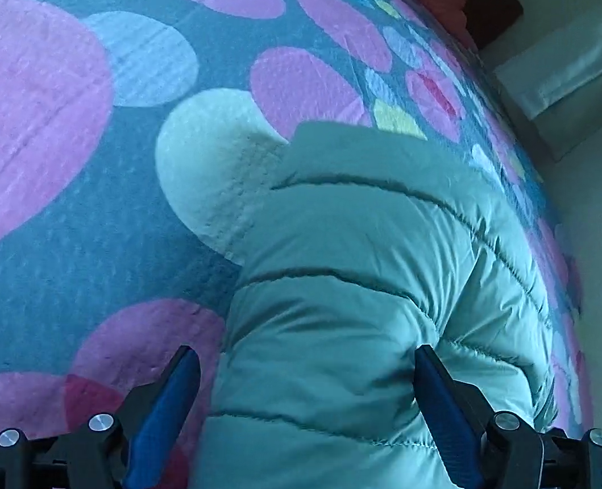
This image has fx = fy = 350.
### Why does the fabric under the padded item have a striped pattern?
The fabric isn't striped; it has a pattern of rounded spots.

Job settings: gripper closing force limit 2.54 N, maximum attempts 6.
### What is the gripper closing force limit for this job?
The gripper closing force limit is 2.54 N.

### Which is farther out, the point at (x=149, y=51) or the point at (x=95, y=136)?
point at (x=149, y=51)

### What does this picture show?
A puffy, quilted teal item that looks like a padded jacket lies on a blue fabric surface with colourful round shapes, with gripper fingers at the bottom edge.

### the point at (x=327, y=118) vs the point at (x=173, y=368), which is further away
point at (x=327, y=118)

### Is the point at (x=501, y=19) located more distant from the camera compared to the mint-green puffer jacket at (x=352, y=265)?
yep

